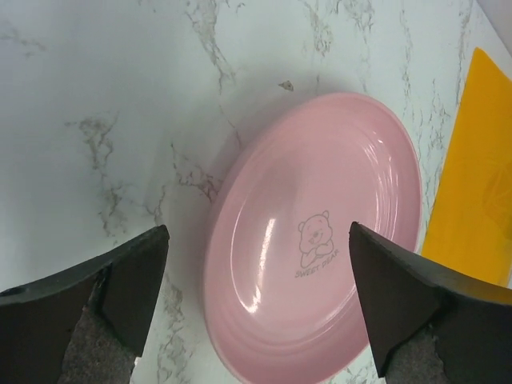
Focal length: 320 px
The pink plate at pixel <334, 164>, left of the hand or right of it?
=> For the pink plate at pixel <334, 164>, it's right.
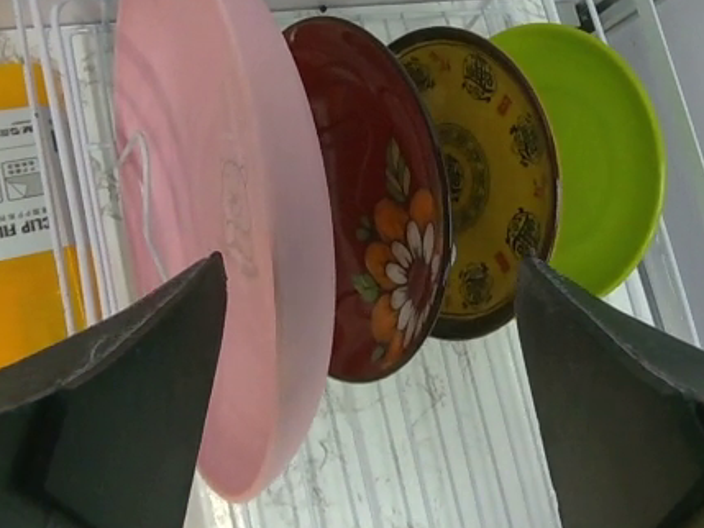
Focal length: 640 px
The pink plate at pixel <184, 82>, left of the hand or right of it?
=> For the pink plate at pixel <184, 82>, it's left.
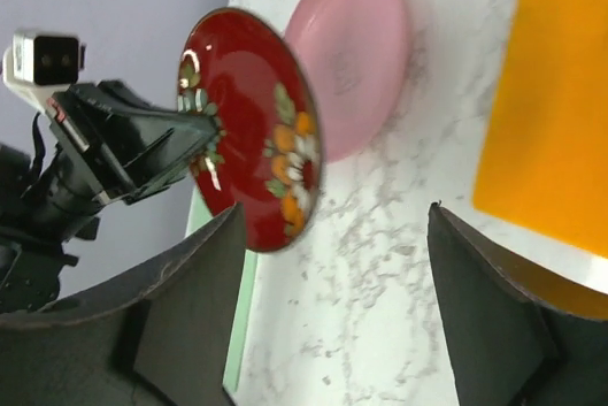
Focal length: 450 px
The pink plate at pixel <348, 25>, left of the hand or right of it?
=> For the pink plate at pixel <348, 25>, it's right.
